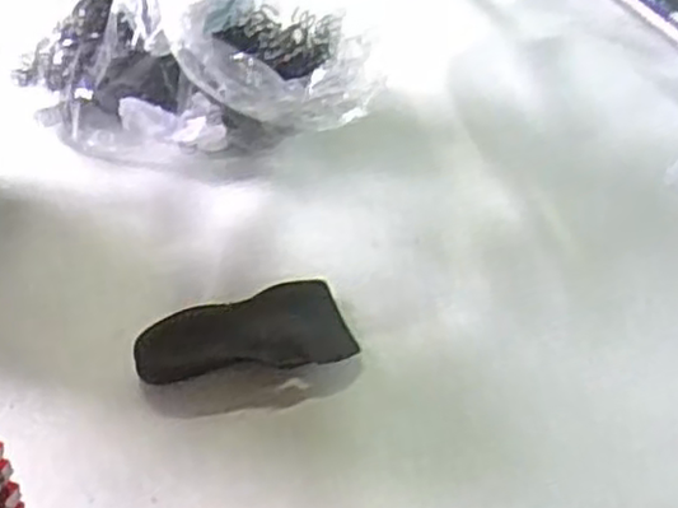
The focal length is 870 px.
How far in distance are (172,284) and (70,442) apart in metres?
0.12

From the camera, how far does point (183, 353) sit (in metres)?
0.47

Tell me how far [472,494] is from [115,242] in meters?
0.27

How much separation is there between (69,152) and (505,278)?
1.039 feet

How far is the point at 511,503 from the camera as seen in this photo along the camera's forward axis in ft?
1.39

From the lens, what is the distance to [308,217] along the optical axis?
1.894 feet

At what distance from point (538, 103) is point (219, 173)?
0.24 meters

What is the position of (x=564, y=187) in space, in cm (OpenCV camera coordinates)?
(15.3, -4.4, 60.4)

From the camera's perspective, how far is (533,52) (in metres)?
0.69

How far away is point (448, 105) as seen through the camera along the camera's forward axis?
65.5 centimetres

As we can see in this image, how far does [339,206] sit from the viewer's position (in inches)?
23.03

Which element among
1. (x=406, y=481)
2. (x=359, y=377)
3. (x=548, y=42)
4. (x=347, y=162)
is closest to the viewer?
(x=406, y=481)

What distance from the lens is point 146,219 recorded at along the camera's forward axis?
0.56 m

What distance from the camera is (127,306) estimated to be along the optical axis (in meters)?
0.51

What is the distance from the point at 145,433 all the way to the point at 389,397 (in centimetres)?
13.3

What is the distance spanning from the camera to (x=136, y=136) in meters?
0.61

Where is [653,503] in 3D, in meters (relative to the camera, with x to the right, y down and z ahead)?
(0.155, 0.124, 0.424)

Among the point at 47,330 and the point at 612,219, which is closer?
the point at 47,330

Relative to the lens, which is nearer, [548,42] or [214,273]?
[214,273]

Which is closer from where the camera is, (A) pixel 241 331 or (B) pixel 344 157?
(A) pixel 241 331

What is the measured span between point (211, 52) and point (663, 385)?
31.2 centimetres

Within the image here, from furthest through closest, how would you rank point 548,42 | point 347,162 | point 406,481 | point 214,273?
point 548,42, point 347,162, point 214,273, point 406,481

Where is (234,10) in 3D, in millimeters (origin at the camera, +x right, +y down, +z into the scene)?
(-71, -163, 605)
